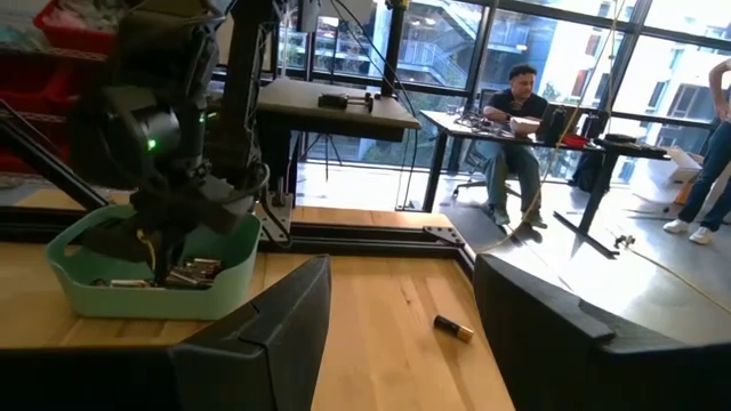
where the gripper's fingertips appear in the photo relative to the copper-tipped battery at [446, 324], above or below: above
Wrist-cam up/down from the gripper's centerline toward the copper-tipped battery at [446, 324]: down
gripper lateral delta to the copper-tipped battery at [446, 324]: 8 centimetres to the right
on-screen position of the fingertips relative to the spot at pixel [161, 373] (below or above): above
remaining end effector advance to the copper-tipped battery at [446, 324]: 28 centimetres
